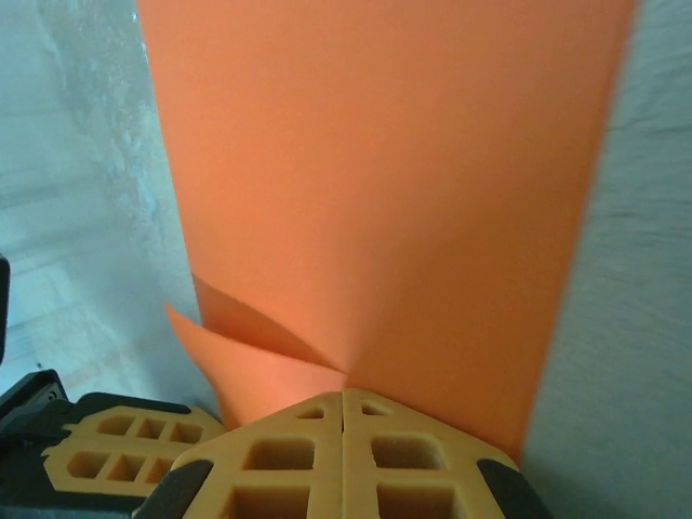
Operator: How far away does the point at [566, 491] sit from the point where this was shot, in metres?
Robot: 0.064 m.
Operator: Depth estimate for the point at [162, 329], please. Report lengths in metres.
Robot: 0.168 m.
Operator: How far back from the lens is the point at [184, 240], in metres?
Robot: 0.127 m.
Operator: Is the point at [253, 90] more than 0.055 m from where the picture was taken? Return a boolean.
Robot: True
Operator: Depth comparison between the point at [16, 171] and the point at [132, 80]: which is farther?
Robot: The point at [16, 171].
